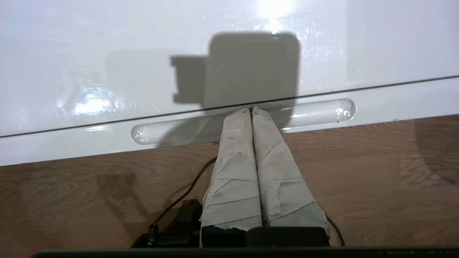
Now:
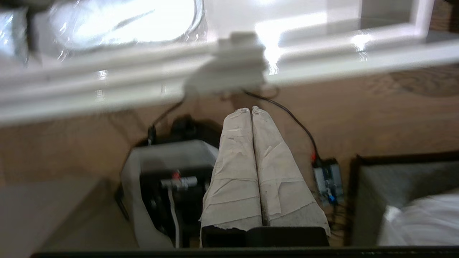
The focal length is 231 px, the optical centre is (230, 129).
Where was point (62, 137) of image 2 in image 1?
[49, 216]
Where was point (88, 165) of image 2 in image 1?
[74, 249]
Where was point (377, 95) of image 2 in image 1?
[413, 186]
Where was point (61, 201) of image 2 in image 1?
out of view
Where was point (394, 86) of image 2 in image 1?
[433, 177]
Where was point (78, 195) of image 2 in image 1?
out of view
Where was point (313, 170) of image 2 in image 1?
out of view
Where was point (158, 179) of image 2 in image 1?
out of view
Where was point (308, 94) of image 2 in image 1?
[334, 182]
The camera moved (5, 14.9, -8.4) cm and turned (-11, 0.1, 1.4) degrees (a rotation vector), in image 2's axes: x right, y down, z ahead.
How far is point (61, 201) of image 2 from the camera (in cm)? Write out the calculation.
Match in image 1: out of view, so can't triangulate
Depth ≈ 99.4 cm
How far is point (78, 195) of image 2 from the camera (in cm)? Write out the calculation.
Match in image 1: out of view, so can't triangulate
Depth ≈ 102.3 cm
